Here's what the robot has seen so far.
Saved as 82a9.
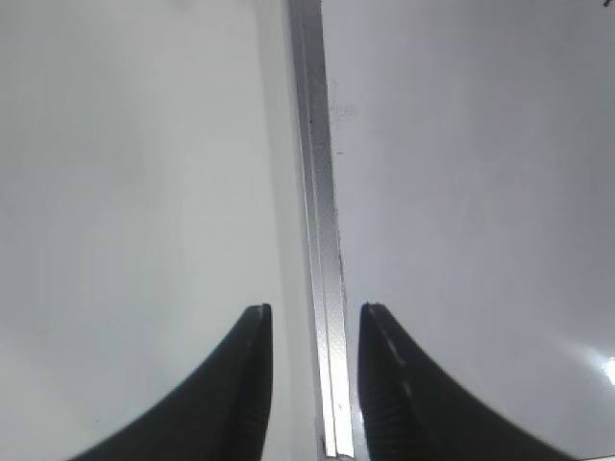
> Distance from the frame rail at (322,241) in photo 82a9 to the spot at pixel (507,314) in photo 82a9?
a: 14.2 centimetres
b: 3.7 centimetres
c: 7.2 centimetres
a
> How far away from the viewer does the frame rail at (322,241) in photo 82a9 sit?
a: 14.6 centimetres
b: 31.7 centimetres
b
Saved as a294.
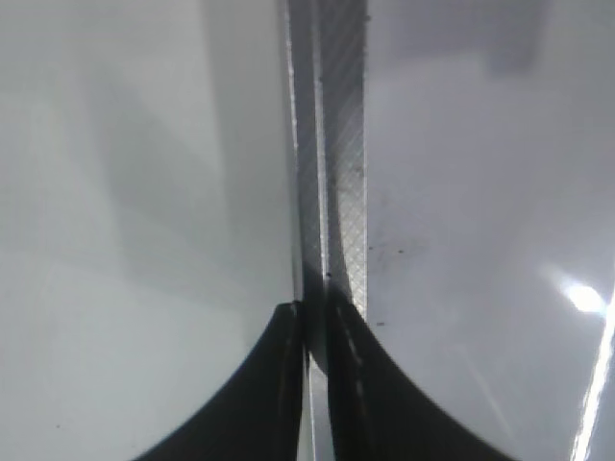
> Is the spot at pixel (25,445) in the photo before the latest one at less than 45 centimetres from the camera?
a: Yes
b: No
a
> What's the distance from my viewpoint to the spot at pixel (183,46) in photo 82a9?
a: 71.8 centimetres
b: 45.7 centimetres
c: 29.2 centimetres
c
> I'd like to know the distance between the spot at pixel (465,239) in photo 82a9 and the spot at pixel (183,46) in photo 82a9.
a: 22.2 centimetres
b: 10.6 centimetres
a
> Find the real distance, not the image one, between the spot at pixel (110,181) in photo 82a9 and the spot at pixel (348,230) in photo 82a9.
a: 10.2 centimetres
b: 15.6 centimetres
b
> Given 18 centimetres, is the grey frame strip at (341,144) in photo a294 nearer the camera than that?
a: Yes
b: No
a
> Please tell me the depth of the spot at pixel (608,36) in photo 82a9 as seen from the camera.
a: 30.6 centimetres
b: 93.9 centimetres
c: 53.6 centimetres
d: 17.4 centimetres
a
